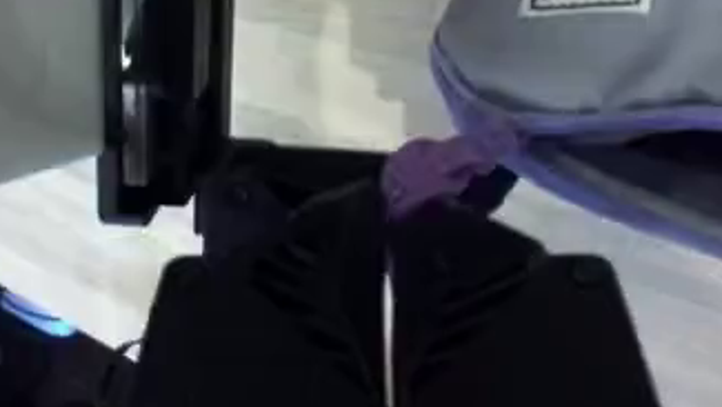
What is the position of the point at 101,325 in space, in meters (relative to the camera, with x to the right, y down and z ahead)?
(-0.182, 0.085, 0.584)

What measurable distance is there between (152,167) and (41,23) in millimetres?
50

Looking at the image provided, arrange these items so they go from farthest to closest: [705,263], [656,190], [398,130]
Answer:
[398,130]
[705,263]
[656,190]

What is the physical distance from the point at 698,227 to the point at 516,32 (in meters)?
0.077

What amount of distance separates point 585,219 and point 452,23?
11.8 cm

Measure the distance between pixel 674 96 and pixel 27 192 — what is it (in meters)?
0.489

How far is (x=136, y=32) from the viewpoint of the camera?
8.31 inches

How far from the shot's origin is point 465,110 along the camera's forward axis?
0.237 metres

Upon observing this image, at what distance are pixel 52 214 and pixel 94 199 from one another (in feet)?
0.179

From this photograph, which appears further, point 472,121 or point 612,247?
point 612,247

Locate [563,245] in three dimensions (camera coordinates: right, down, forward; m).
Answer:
(0.086, 0.018, 0.344)

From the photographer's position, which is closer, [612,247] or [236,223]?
[236,223]

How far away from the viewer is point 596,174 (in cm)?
22.4

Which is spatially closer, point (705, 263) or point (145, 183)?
point (145, 183)

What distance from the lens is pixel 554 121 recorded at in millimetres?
221

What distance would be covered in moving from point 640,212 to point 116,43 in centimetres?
14.5

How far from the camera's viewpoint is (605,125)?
208mm

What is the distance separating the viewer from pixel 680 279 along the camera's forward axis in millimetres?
319

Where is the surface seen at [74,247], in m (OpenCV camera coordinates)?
(-0.197, 0.030, 0.568)

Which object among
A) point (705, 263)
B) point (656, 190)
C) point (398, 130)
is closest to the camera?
point (656, 190)

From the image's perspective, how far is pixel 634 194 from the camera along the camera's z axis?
8.54 inches

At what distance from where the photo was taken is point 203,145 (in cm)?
23.3

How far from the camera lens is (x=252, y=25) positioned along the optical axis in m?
0.398
